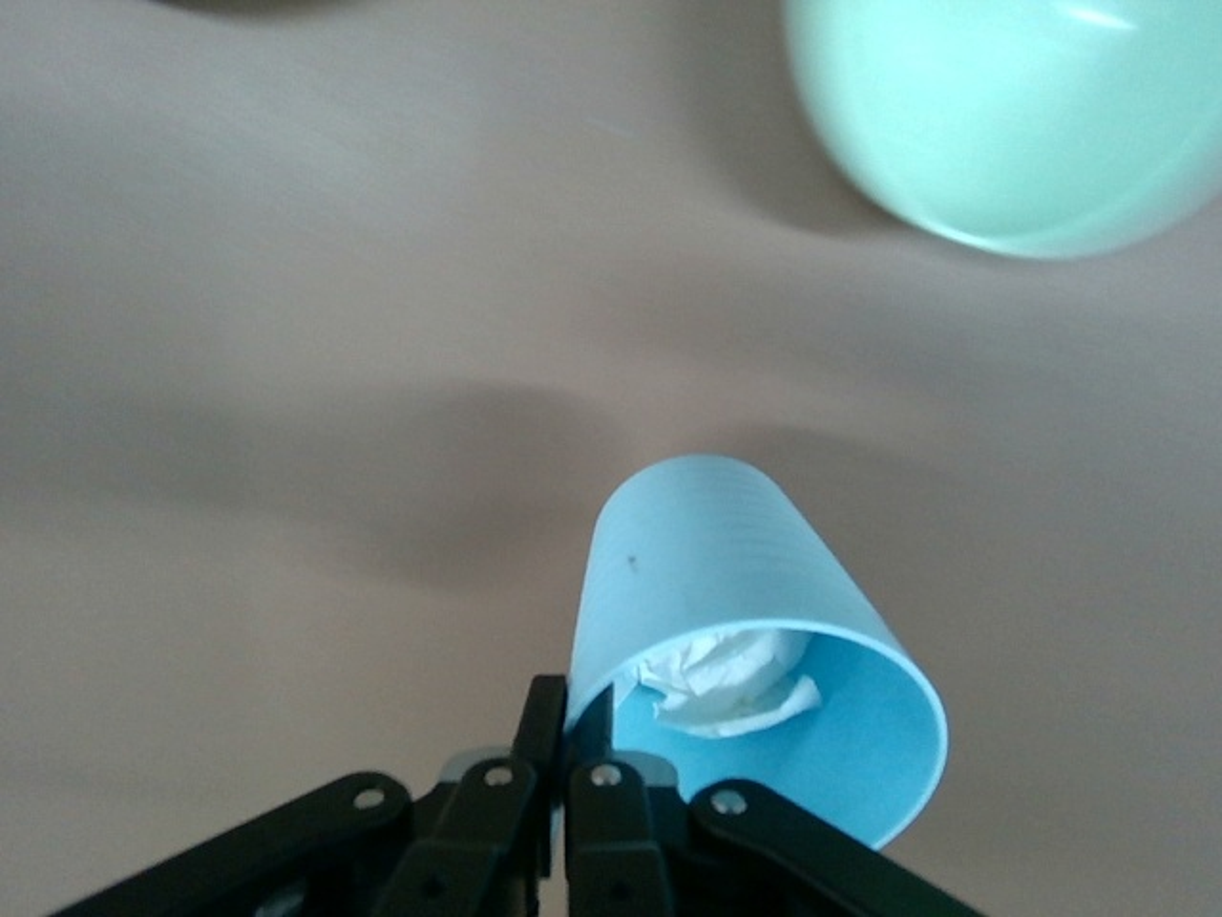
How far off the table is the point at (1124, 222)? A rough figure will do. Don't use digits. three centimetres
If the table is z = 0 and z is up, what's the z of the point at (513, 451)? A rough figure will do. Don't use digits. zero centimetres
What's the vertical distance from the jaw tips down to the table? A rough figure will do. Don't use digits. thirteen centimetres
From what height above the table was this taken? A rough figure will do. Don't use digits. twenty-six centimetres
